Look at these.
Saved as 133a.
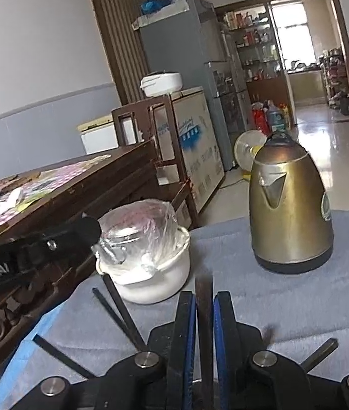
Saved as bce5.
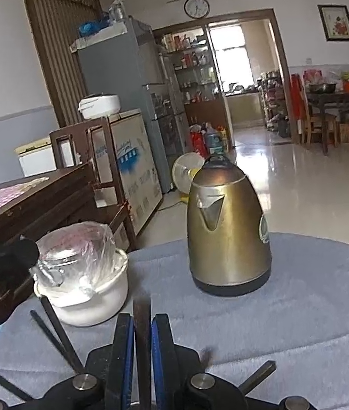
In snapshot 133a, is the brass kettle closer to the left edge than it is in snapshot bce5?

no

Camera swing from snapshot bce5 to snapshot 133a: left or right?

left

